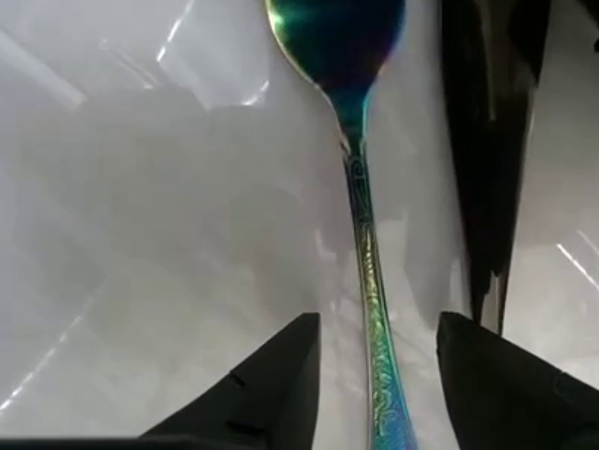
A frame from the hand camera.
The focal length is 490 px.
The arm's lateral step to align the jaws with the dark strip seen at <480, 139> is 19 millimeters to the right.
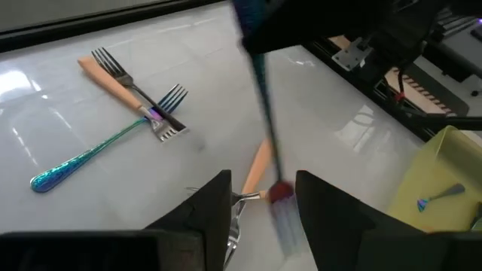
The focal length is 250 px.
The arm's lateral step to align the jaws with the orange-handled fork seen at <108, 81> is 196 millimeters to the left.
